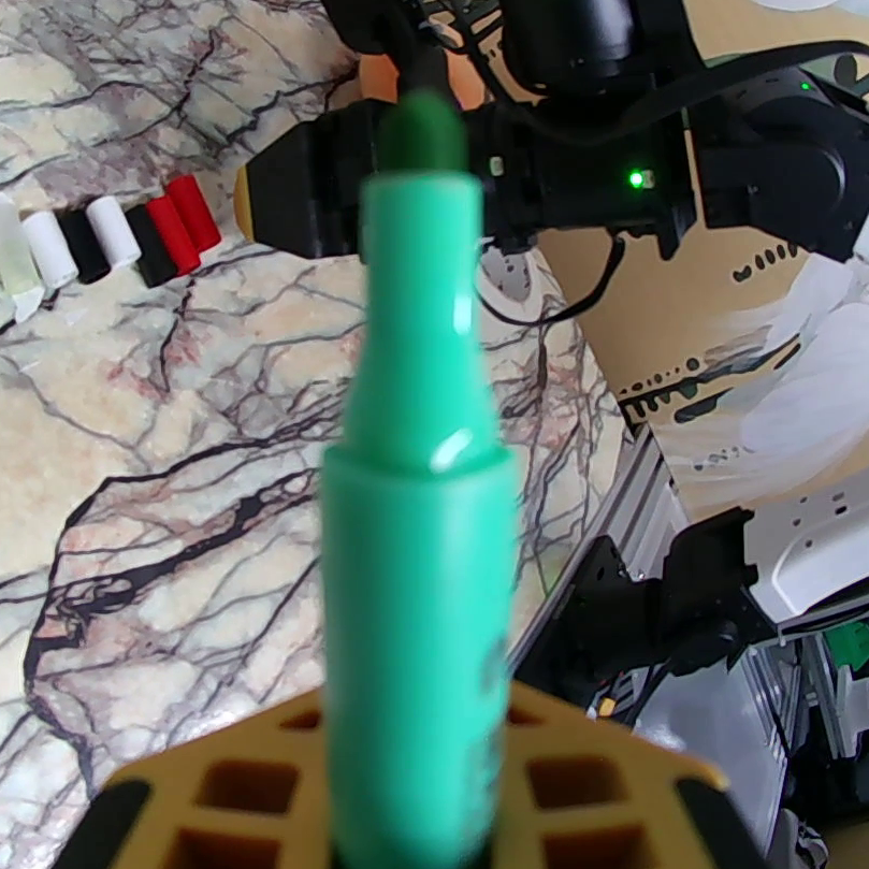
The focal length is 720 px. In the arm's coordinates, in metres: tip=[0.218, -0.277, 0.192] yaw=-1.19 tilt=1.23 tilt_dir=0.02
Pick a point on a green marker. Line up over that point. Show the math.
Green marker: at (421, 469)
Where the gripper would land: (5, 700)
Error right in the picture: about -0.039 m, ignoring height (the point only appears right of the landing spot because of the viewpoint)
Error up in the picture: about 0.006 m
Picture right, in the arm's axes = (cos(yaw), sin(yaw)) = (cos(-1.19), sin(-1.19)) = (0.372, -0.928)
Picture up, in the arm's axes = (-sin(yaw), cos(yaw)) = (0.928, 0.372)
Move = error right * picture right + error up * picture up = -0.039 * (0.372, -0.928) + 0.006 * (0.928, 0.372) = (-0.009, 0.038) m
Goal = tip + move = (0.218, -0.277) + (-0.009, 0.038) = (0.209, -0.239) m
Distance to move = sqrt((-0.009)^2 + 0.038^2) = 0.039 m
Lined up before the move (within 0.02 m)? 0.039 >= 0.02, so no
